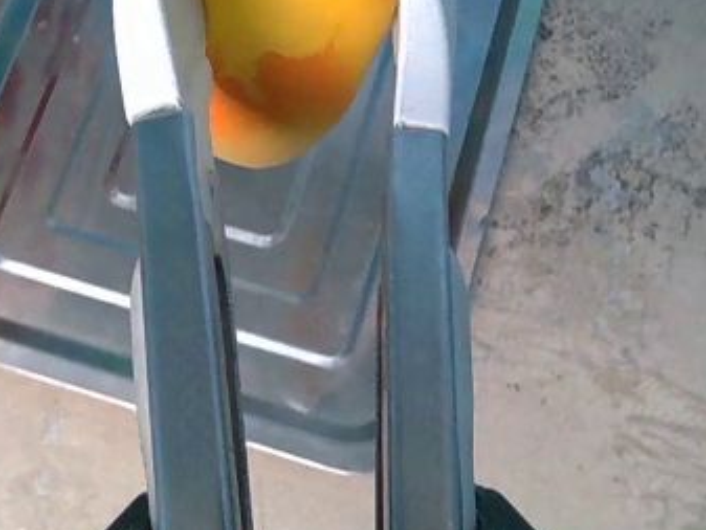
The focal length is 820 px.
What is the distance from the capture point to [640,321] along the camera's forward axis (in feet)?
1.227

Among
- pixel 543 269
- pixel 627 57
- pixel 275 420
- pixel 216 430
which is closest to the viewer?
pixel 216 430

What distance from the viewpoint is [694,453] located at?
361 mm

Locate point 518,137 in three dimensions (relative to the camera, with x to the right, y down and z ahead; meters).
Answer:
(0.078, -0.060, 0.392)

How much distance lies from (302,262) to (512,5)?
16.3cm

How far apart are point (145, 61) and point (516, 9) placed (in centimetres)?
33.6

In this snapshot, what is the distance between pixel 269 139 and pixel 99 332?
0.254 m

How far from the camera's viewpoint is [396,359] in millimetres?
87

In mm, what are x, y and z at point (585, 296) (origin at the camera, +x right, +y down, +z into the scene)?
(104, 14, 376)

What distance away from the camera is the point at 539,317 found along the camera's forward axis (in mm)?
373

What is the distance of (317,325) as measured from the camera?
367mm

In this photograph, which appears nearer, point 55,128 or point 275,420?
point 275,420

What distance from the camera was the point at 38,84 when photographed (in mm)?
389

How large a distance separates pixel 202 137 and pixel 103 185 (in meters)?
0.299

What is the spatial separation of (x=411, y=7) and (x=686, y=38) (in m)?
0.356

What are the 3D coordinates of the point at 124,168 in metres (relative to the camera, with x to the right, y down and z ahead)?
(-0.108, -0.045, 0.380)

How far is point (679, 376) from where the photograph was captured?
1.210ft

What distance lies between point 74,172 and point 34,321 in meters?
0.072

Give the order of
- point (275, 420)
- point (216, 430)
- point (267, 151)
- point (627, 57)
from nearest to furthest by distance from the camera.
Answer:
point (216, 430)
point (267, 151)
point (275, 420)
point (627, 57)

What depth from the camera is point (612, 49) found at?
40.5cm

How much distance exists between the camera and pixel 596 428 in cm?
36.2

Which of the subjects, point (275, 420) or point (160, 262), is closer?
point (160, 262)
